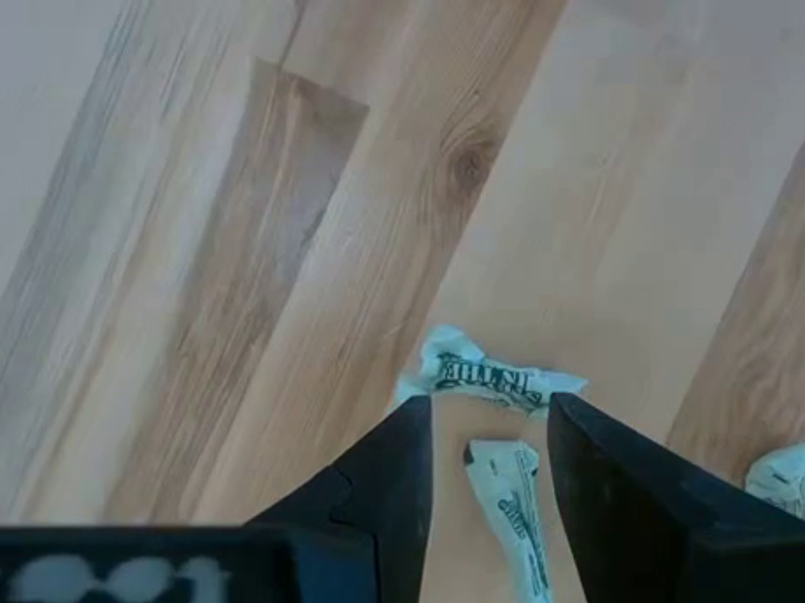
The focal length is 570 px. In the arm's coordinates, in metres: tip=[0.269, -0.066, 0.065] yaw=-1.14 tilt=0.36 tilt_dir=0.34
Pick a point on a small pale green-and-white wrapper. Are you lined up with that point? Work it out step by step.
Small pale green-and-white wrapper: at (462, 370)
Where the gripper would land: (470, 384)
Error right in the image: about -0.002 m
Error up in the image: about 0.004 m
Image right, in the arm's axes = (cos(yaw), sin(yaw)) = (cos(-1.14), sin(-1.14)) = (0.418, -0.909)
Image up, in the arm's axes = (-sin(yaw), cos(yaw)) = (0.909, 0.418)
Move = error right * image right + error up * image up = -0.002 * (0.418, -0.909) + 0.004 * (0.909, 0.418) = (0.003, 0.003) m
Goal = tip + move = (0.269, -0.066) + (0.003, 0.003) = (0.272, -0.063) m
Distance to move = sqrt(0.003^2 + 0.003^2) = 0.004 m
Lined up (within 0.02 m)? 0.004 < 0.02, so yes
